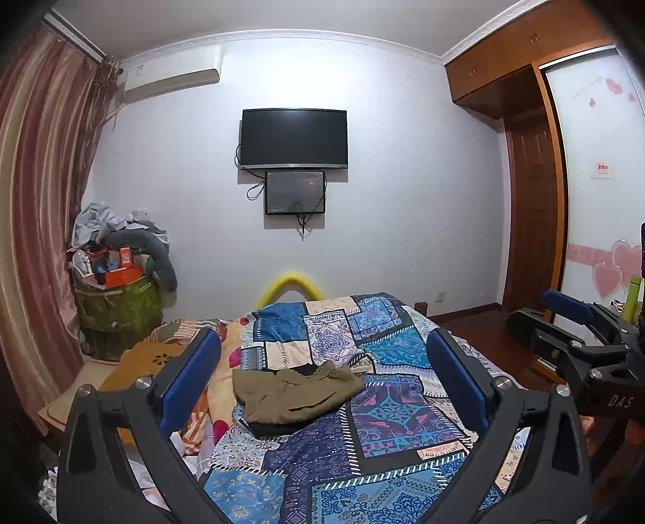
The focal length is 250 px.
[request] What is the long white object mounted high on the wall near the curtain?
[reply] It is an air conditioner unit.
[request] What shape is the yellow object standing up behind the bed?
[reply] A curved arch
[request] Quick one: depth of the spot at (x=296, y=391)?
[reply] 0.55 meters.
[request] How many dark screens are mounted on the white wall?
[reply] There are two dark screens on the wall.
